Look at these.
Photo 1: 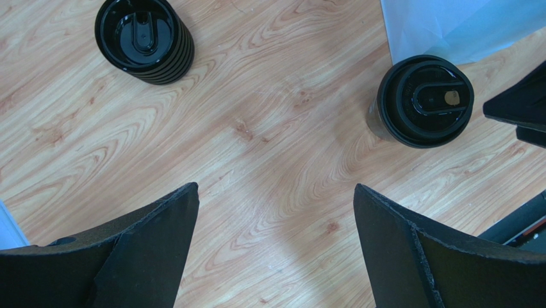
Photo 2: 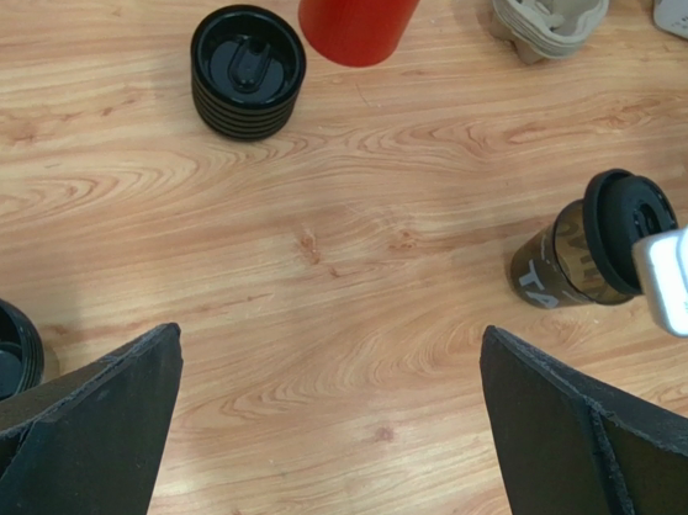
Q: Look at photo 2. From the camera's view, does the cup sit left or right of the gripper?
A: right
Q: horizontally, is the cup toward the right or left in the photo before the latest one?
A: right
